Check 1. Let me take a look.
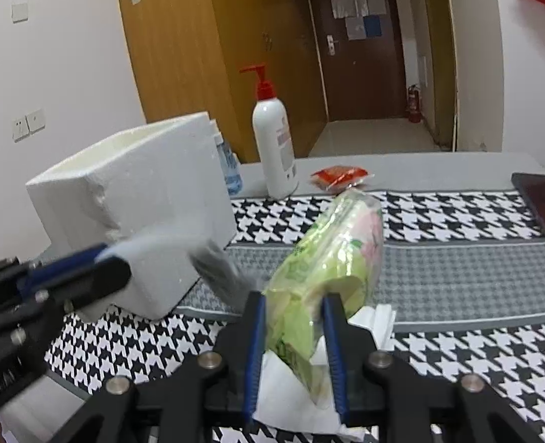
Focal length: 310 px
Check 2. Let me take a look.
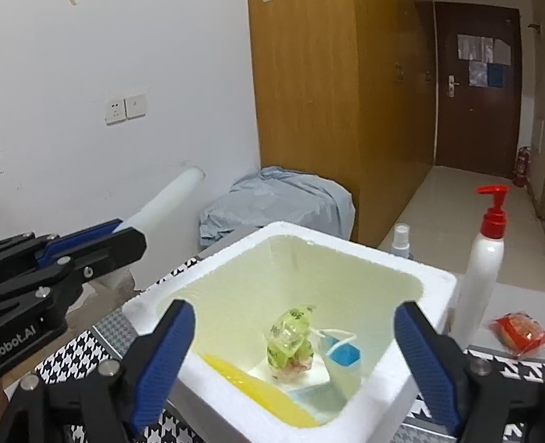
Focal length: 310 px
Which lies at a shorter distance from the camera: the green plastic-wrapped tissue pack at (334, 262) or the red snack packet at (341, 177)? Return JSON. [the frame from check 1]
{"result": "green plastic-wrapped tissue pack"}

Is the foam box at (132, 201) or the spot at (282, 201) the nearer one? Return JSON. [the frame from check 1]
{"result": "foam box at (132, 201)"}

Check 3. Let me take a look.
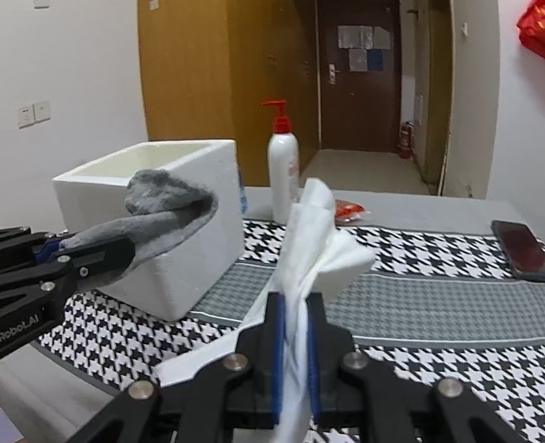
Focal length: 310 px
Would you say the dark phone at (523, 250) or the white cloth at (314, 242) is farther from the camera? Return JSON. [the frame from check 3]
{"result": "dark phone"}

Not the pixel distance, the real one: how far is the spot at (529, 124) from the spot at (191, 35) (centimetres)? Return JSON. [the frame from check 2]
{"result_cm": 348.9}

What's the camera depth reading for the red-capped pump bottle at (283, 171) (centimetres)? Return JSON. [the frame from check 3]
{"result_cm": 47.2}

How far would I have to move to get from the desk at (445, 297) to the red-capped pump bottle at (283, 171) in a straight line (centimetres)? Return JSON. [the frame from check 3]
{"result_cm": 29.4}

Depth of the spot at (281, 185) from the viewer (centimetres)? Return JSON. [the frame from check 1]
{"result_cm": 45.2}

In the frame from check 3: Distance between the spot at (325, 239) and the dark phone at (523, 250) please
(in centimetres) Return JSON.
{"result_cm": 41.5}

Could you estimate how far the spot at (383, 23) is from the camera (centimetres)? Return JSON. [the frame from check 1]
{"result_cm": 293.7}

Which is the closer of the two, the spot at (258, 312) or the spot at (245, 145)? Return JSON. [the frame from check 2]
{"result": "spot at (258, 312)"}

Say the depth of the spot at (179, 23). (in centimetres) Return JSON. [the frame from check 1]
{"result_cm": 128.7}

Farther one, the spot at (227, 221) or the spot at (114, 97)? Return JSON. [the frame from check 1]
{"result": "spot at (114, 97)"}

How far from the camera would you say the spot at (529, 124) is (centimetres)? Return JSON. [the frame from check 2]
{"result_cm": 243.5}

